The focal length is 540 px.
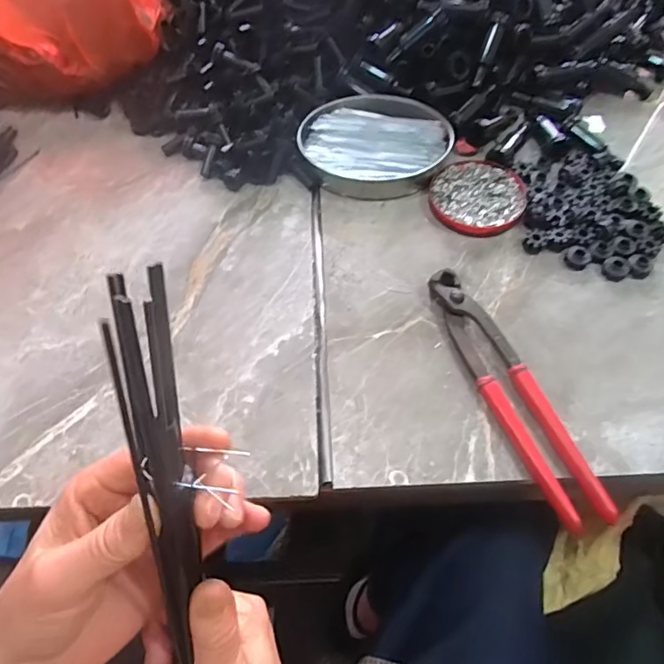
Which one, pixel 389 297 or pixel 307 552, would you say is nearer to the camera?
pixel 389 297

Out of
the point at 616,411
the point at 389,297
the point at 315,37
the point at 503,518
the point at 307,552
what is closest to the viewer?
the point at 616,411

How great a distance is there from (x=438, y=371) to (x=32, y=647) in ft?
0.929

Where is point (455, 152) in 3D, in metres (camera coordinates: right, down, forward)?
(0.115, -0.168, 0.508)

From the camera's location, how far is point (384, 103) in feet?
1.672

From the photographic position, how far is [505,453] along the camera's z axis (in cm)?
36.2

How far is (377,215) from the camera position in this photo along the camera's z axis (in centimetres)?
47.6

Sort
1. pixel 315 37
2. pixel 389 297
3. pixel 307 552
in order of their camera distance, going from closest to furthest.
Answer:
1. pixel 389 297
2. pixel 315 37
3. pixel 307 552

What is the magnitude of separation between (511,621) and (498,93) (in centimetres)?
47.5

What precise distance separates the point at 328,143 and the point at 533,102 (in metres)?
0.208

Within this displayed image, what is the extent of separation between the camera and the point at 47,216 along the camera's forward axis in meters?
0.477

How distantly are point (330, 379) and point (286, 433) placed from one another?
50 mm

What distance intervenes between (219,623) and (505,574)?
11.61 inches

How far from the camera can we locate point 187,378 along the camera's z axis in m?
0.394

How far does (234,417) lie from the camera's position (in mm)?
378

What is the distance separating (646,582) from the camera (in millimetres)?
497

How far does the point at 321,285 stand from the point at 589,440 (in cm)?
22.4

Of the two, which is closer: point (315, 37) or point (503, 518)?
point (503, 518)

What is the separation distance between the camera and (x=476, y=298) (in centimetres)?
43.0

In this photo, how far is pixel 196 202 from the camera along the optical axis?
0.482 metres

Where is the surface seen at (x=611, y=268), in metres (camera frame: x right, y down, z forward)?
(0.223, -0.051, 0.432)

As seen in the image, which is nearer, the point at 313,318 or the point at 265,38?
the point at 313,318

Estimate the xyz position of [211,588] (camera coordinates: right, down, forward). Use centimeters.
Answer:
(-5.7, 12.1, 25.7)
